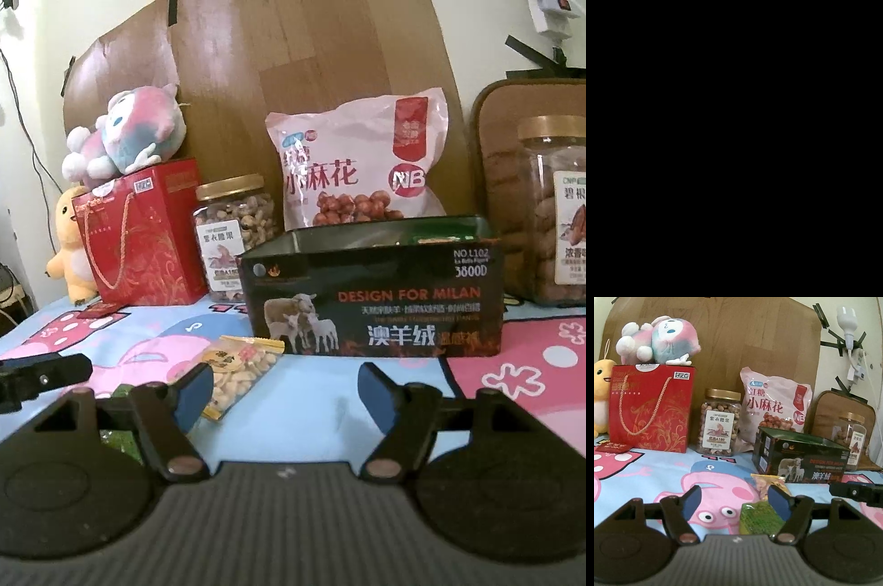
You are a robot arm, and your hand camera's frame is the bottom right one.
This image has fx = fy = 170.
depth to the spot at pixel column 599, row 404: 30.1cm
farthest of the red gift bag at column 651, row 408 and the pink snack bag at column 775, row 408: the pink snack bag
depth at the spot at pixel column 672, row 562: 4.2cm
depth to the nut jar at column 719, row 424: 36.9cm
the small yellow snack packet at column 763, row 484 depth estimate: 25.0cm
the green packet at column 759, row 518 or the open dark tin box at column 800, row 461 farther away: the open dark tin box
range to the spot at pixel column 821, row 462: 30.3cm
the spot at pixel column 846, row 424 camera range: 40.0cm
